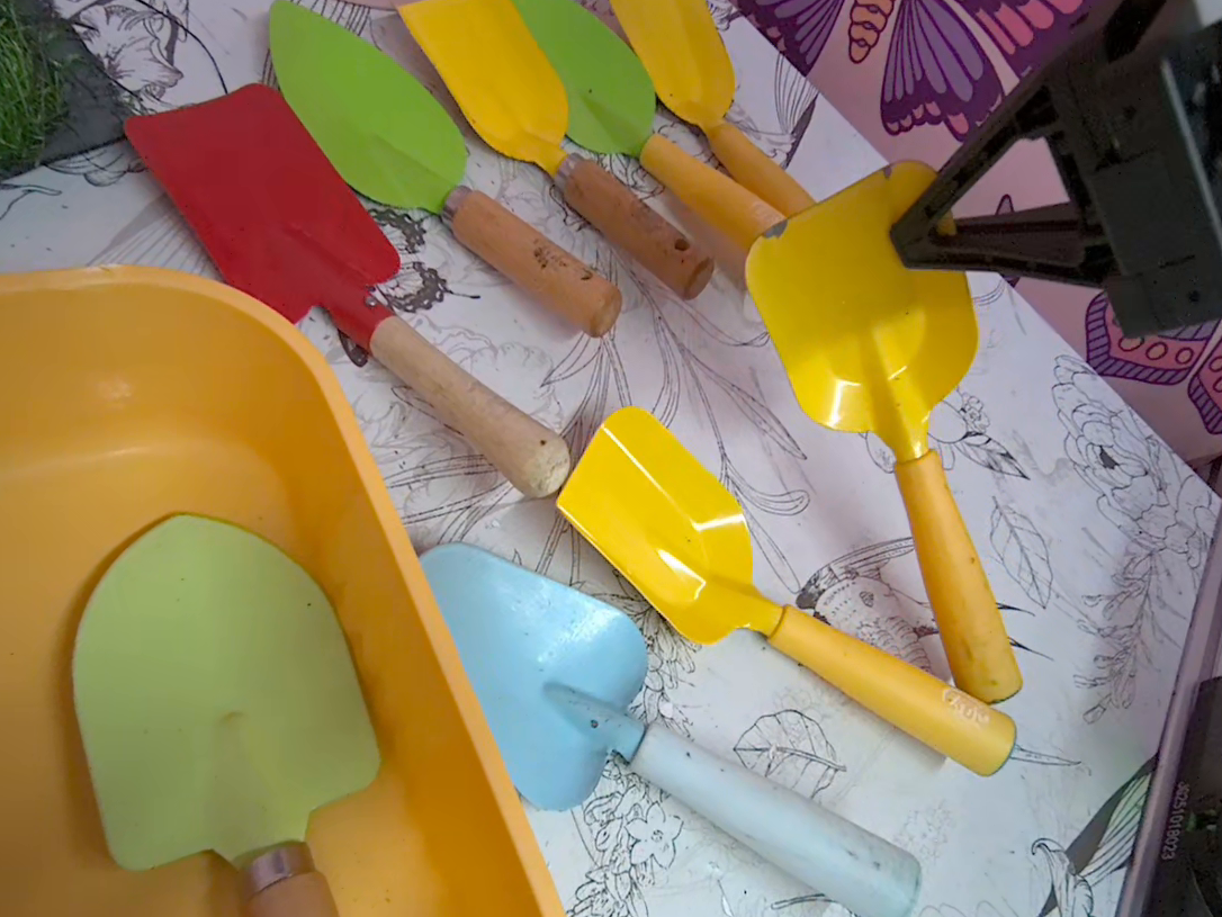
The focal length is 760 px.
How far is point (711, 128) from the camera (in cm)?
41.9
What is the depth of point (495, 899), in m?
0.196
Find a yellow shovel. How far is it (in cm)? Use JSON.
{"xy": [865, 322], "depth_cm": 27.3}
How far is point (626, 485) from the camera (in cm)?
28.8
